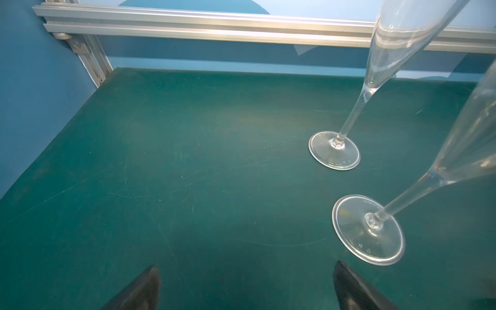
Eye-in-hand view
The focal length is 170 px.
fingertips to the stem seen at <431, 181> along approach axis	0.04 m.
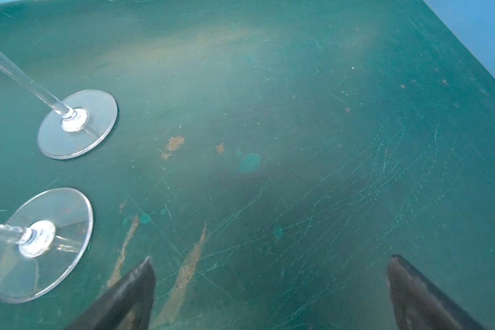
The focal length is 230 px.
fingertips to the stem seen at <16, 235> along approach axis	0.05 m.
